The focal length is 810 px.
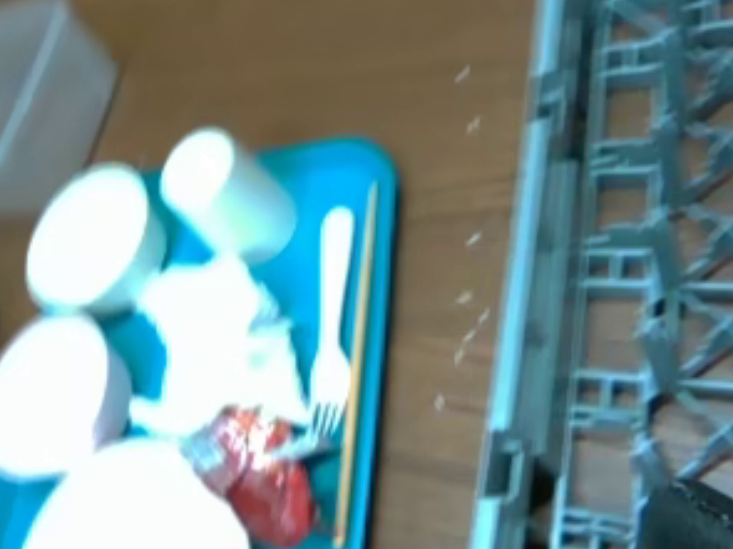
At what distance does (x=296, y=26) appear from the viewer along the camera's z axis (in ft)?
2.260

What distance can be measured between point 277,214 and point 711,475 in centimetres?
30.3

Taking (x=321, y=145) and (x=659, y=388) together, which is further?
(x=321, y=145)

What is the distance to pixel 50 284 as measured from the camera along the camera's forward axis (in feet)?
1.965

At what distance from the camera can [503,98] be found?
0.567 m

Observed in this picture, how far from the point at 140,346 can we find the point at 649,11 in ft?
1.369

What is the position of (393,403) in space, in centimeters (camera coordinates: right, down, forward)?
(1.5, 7.8, 50.0)

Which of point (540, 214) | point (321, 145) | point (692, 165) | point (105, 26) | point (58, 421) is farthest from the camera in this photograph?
point (105, 26)

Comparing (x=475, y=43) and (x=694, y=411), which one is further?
(x=475, y=43)

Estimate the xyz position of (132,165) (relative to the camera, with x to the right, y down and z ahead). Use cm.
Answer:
(-20.9, -9.8, 69.7)

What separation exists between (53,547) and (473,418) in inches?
11.68

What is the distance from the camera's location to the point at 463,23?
2.005 feet

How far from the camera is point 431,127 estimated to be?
1.903ft

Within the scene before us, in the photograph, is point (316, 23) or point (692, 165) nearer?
point (692, 165)

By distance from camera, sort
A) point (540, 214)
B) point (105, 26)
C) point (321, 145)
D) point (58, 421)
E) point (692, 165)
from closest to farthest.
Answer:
point (540, 214) → point (692, 165) → point (58, 421) → point (321, 145) → point (105, 26)

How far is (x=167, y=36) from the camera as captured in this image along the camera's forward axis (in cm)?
76.1

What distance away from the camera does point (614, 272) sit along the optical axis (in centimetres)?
47.0

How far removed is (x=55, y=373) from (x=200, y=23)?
369mm

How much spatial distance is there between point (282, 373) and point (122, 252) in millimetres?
164

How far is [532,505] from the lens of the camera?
1.404 ft

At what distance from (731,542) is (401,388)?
0.420 meters

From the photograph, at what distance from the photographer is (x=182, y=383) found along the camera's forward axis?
0.518 m

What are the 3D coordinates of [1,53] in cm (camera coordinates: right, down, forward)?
(-38.0, -23.0, 78.6)
